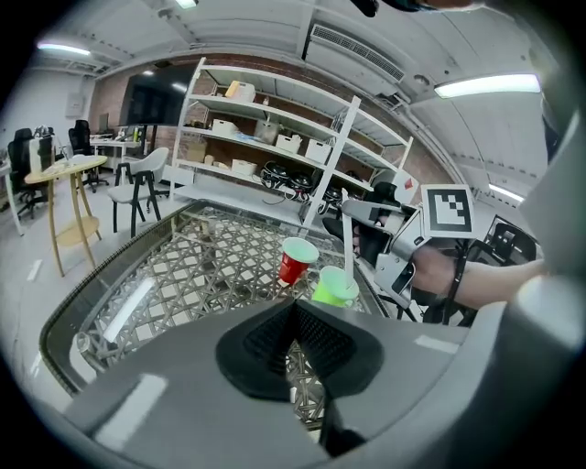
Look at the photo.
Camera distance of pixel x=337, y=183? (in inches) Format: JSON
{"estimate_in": 86}

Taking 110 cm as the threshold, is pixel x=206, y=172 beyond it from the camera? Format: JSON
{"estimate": true}

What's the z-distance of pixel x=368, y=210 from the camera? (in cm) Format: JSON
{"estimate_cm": 19}

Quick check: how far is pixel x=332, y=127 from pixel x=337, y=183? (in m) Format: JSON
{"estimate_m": 0.90}

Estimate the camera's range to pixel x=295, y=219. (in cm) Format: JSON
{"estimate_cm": 211}

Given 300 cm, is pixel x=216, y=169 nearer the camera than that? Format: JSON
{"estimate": true}

